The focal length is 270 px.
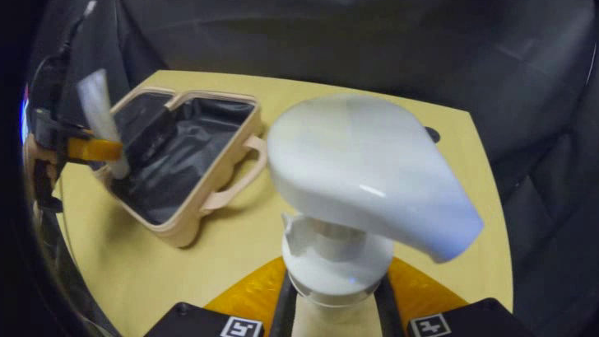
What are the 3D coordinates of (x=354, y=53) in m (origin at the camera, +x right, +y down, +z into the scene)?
(0.137, -0.338, 0.637)

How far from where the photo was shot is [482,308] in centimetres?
6.7

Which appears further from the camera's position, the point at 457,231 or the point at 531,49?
the point at 531,49

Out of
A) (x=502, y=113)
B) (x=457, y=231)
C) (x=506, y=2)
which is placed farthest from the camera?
(x=502, y=113)

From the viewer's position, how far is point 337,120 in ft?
0.224

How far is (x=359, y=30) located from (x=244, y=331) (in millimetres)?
697

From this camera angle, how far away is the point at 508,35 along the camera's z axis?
44.5 cm

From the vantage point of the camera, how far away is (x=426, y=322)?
6.9cm

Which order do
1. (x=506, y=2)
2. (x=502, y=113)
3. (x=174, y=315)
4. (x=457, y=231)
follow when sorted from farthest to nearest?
(x=502, y=113) → (x=506, y=2) → (x=174, y=315) → (x=457, y=231)

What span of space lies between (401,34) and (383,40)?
5.1 cm

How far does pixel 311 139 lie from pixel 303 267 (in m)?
0.064

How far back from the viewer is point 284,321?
0.287 ft

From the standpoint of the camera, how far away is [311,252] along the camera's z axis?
3.93 inches

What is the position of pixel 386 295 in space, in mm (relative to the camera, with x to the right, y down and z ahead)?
(35, 61, 98)

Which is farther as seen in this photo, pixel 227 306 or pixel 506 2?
pixel 506 2

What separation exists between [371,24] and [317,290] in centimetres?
66.7

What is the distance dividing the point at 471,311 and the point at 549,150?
1.009m

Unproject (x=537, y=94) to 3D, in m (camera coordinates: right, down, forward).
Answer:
(0.678, -0.238, 0.526)

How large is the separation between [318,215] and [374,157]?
0.066 ft

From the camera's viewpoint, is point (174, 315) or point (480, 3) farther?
point (480, 3)

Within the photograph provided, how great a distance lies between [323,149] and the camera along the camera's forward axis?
0.061 meters

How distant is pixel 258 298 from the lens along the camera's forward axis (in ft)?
0.329

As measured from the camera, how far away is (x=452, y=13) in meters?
0.467
